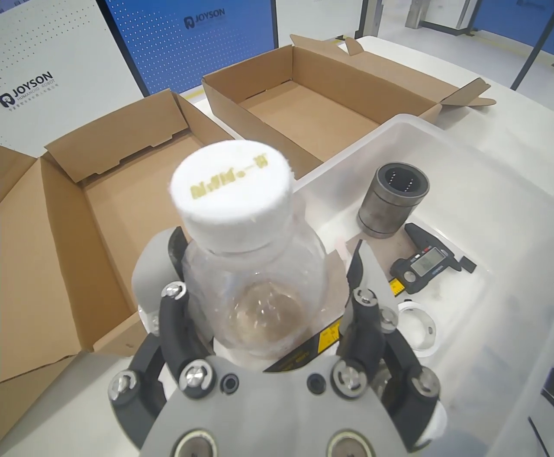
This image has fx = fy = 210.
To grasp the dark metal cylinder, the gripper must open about 0.048 m.
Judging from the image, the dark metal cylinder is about 0.082 m long.
